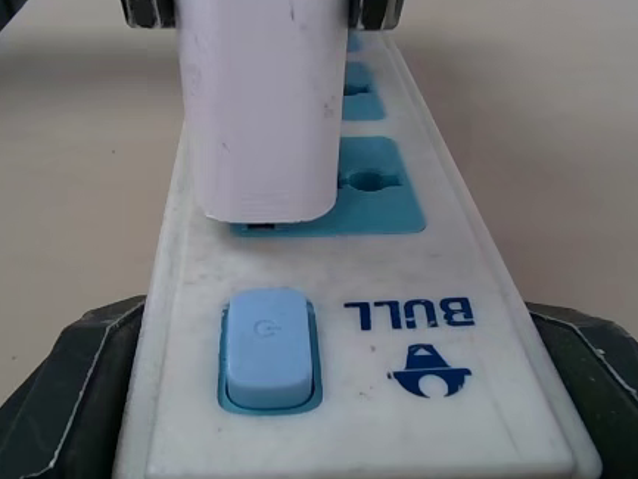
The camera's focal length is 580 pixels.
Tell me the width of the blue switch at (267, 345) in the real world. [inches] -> Around 0.5in.
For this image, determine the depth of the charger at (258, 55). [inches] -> Around 2.8in.
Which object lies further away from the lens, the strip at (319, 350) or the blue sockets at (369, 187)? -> The blue sockets.
